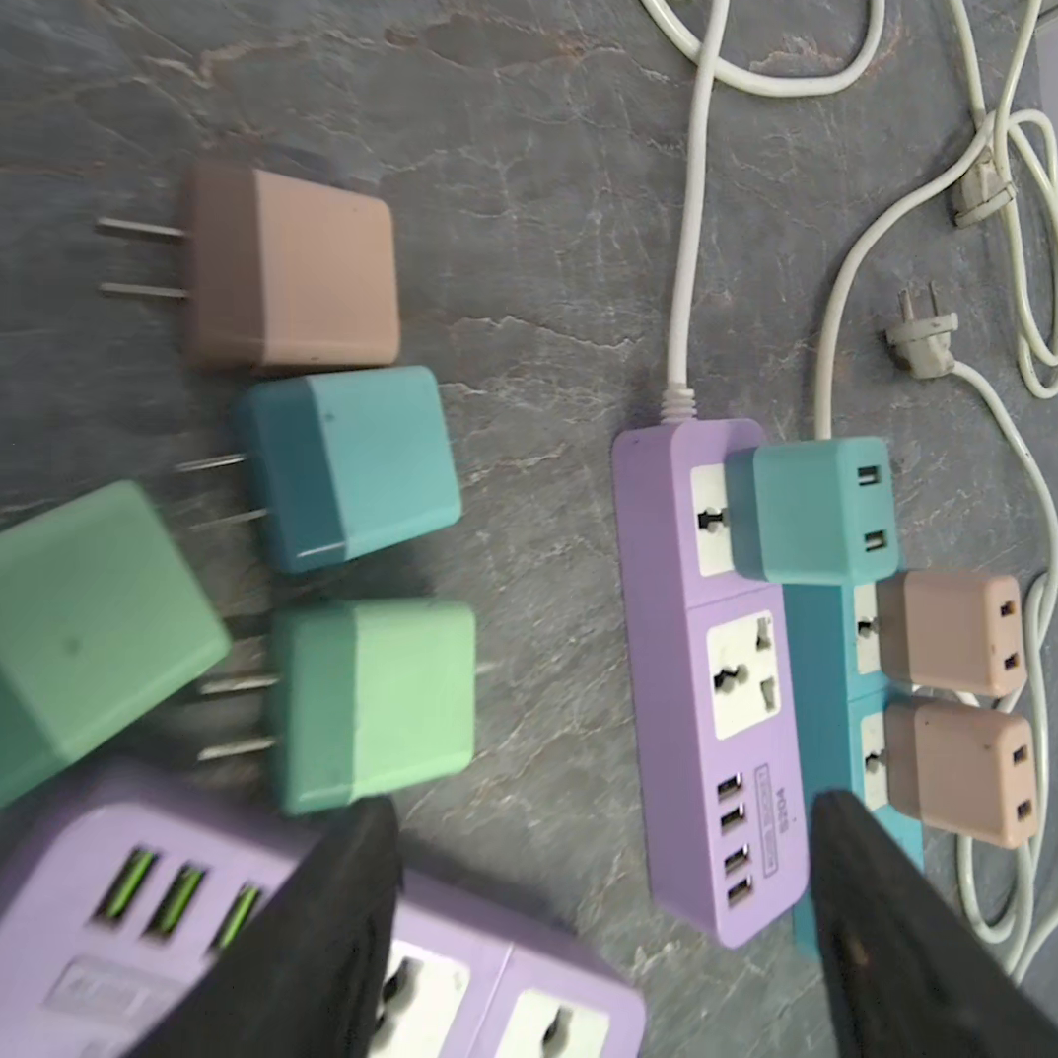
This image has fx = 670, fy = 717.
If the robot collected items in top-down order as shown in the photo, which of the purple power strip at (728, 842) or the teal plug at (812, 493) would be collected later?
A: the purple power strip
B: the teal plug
A
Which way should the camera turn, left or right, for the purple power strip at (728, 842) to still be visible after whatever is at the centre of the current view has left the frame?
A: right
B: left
A
